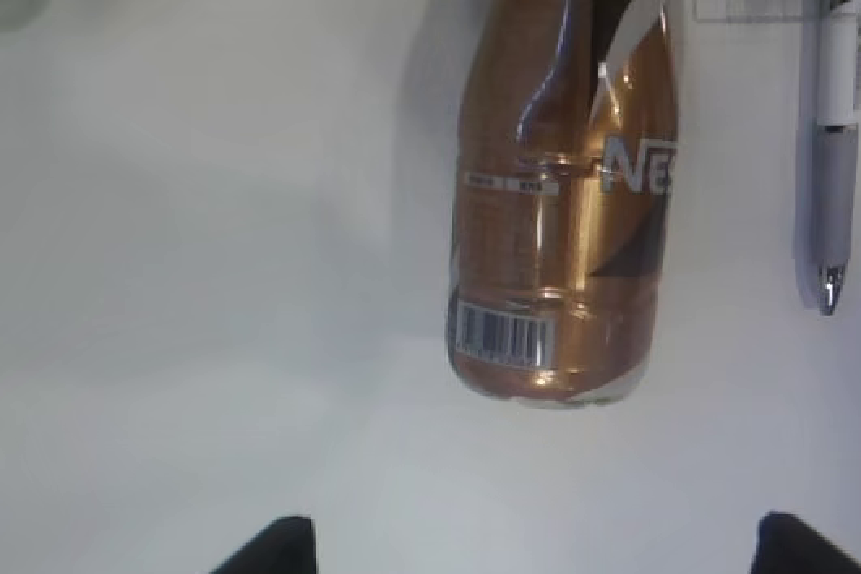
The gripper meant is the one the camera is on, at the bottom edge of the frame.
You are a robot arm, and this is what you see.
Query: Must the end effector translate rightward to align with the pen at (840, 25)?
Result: Yes.
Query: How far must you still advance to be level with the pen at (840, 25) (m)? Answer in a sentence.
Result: The axial distance from the jaws to the pen at (840, 25) is 0.135 m.
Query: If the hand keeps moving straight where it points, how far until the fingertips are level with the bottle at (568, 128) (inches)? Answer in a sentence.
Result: The bottle at (568, 128) lies ahead of the gripper tips, along the gripper axis, by 3.7 in.
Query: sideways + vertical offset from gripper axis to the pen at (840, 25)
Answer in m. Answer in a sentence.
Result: To line the gripper up with the pen at (840, 25) in its own frame, it should move 0.083 m to the right and 0.080 m up.
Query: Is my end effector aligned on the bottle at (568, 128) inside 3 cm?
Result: No.
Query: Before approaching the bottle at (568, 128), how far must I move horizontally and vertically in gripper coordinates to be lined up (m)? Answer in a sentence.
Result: The in-plane displacement from the gripper axis to the bottle at (568, 128) amounts to 0.008 m to the right and 0.057 m up.
